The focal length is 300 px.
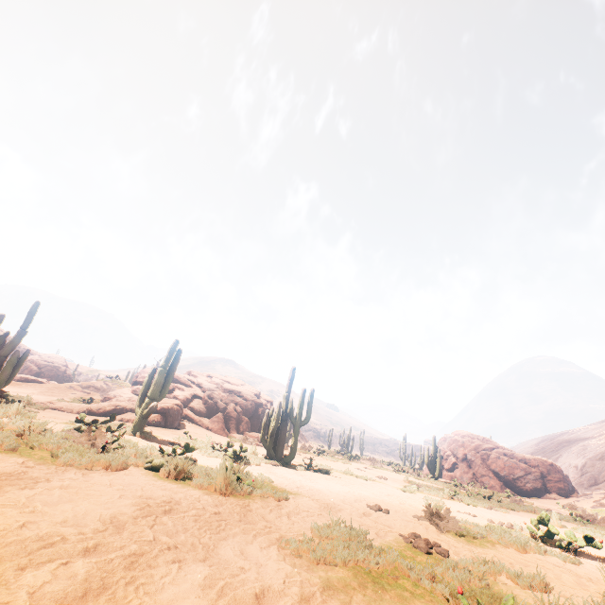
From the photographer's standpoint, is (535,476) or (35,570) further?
(535,476)

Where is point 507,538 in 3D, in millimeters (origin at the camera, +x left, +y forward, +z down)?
(-3983, 5887, 4590)

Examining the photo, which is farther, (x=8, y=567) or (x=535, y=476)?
(x=535, y=476)

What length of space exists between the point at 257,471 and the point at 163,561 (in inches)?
272

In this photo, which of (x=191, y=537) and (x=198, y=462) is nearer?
(x=191, y=537)

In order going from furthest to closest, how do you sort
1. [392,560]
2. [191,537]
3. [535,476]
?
[535,476]
[392,560]
[191,537]

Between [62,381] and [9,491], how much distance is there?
140 feet

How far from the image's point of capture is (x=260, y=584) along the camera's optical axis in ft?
7.74

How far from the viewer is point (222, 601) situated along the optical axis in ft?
6.85

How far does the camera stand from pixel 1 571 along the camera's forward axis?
1.91 m

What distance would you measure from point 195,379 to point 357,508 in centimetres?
2285

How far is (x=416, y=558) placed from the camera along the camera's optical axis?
3.92m

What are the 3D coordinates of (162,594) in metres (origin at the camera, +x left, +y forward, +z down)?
(0.95, 2.05, 1.98)

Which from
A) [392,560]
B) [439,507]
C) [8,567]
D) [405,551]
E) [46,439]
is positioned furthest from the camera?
[439,507]

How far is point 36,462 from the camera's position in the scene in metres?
4.66

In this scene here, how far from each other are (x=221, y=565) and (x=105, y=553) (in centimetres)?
94

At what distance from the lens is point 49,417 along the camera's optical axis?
1002cm

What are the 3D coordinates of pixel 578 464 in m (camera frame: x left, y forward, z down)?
(-37.55, 41.22, 22.09)

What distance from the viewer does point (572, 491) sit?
24.6m

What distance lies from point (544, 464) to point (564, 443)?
39.2 m

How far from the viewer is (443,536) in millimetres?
5441

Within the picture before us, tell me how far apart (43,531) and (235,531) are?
1837mm

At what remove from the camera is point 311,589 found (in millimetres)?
2479
